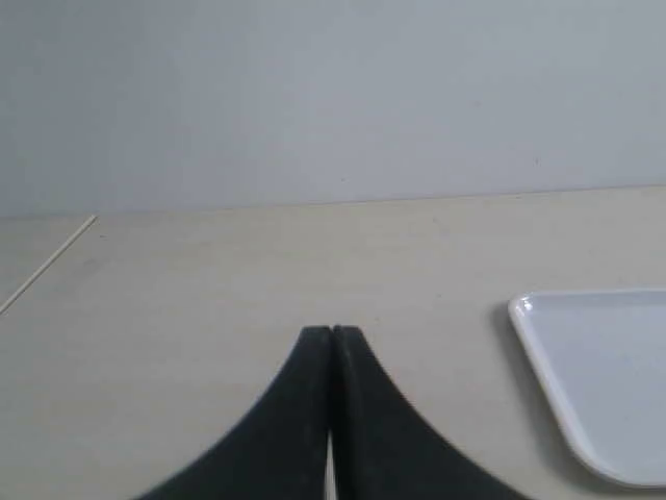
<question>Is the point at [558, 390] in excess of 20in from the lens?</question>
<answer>no</answer>
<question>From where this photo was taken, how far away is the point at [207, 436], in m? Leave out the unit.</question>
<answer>0.361</answer>
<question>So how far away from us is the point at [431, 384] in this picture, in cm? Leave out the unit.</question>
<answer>38.8</answer>
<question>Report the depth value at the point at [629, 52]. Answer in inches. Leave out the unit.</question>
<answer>23.3</answer>
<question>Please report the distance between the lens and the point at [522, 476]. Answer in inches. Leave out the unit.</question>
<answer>12.5</answer>
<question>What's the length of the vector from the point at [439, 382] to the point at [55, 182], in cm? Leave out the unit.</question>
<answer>56.3</answer>
